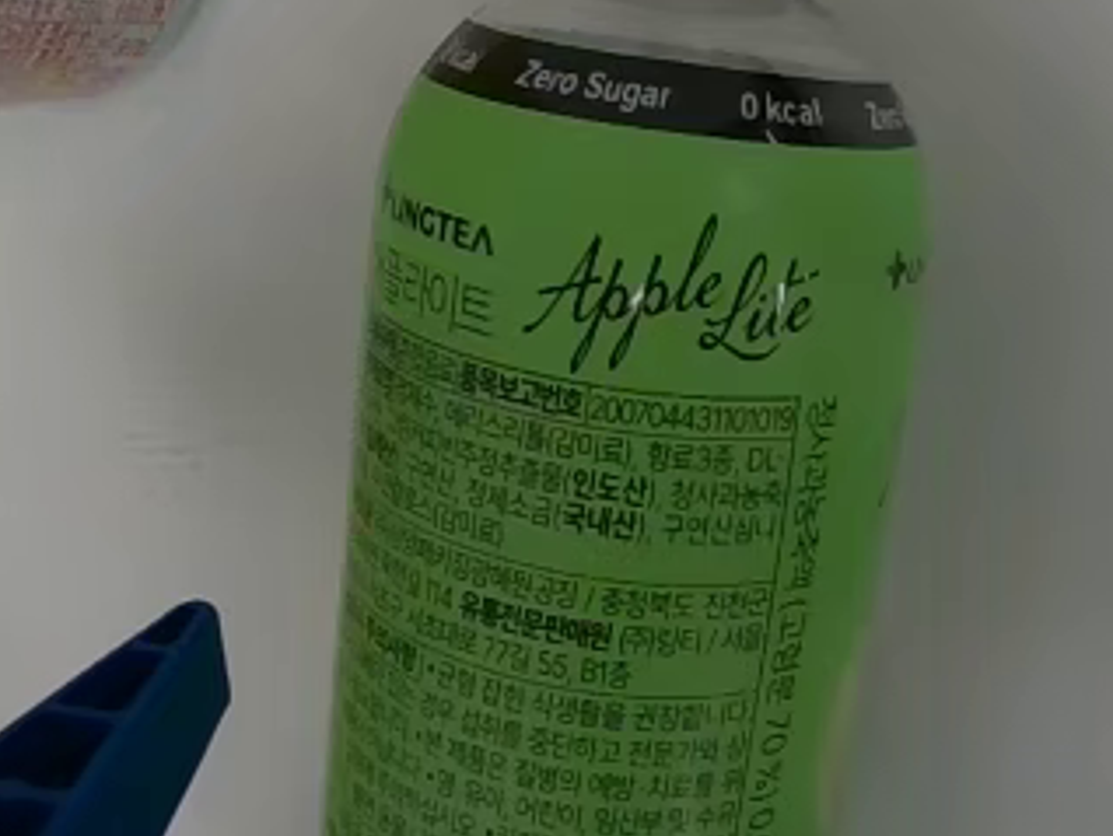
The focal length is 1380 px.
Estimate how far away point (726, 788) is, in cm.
14.2
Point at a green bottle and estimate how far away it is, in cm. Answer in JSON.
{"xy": [642, 316], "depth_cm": 13.0}
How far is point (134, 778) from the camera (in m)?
0.119
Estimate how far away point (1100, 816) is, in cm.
19.3
